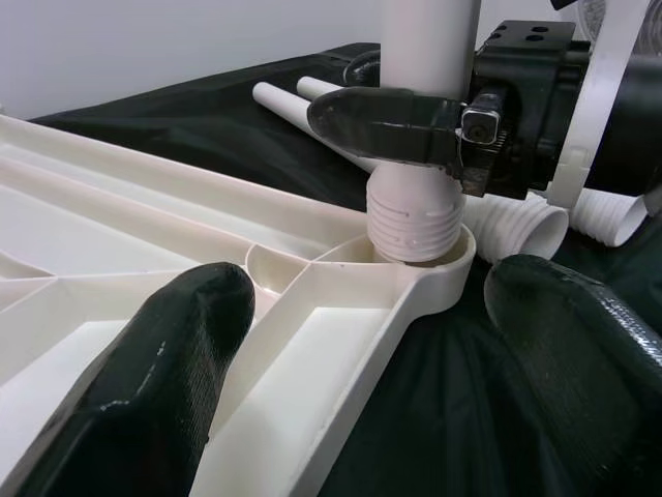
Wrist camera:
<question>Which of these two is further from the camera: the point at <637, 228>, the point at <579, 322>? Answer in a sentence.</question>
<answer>Of the pair the point at <637, 228> and the point at <579, 322>, the one farther out is the point at <637, 228>.</answer>
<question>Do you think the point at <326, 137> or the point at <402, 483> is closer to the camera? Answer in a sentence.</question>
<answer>Depth-wise, of the point at <326, 137> and the point at <402, 483>, the nearer is the point at <402, 483>.</answer>
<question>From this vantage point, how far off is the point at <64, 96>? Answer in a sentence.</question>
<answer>In camera coordinates, the point at <64, 96> has a depth of 517 millimetres.</answer>
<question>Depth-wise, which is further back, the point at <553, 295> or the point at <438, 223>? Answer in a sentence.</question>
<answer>Between the point at <553, 295> and the point at <438, 223>, the more distant from the lens is the point at <438, 223>.</answer>
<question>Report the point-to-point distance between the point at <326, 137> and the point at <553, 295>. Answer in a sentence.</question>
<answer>The Euclidean distance from the point at <326, 137> to the point at <553, 295> measures 137 millimetres.</answer>
